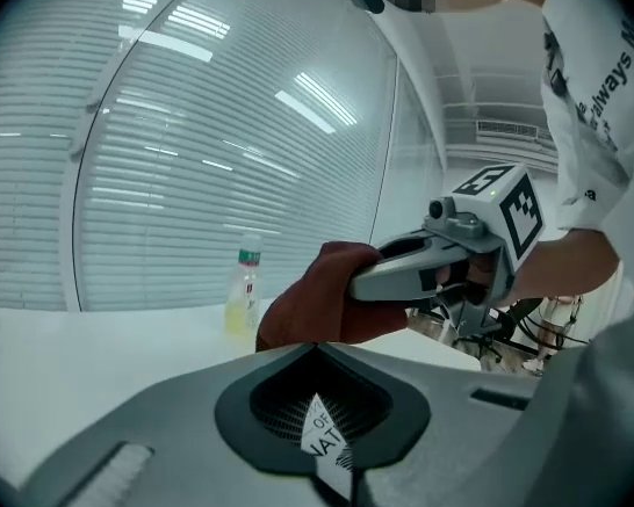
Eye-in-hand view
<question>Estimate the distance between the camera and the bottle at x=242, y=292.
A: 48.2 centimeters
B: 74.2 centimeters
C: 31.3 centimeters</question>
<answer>C: 31.3 centimeters</answer>
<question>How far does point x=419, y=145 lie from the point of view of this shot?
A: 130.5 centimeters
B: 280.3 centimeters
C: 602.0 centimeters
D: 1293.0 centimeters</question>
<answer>A: 130.5 centimeters</answer>
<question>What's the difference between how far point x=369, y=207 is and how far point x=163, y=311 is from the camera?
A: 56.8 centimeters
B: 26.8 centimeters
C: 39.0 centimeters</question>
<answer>A: 56.8 centimeters</answer>
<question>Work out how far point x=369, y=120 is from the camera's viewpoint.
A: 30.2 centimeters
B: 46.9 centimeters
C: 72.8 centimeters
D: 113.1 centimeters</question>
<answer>C: 72.8 centimeters</answer>
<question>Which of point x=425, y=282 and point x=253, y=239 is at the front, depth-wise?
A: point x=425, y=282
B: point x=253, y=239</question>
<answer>A: point x=425, y=282</answer>
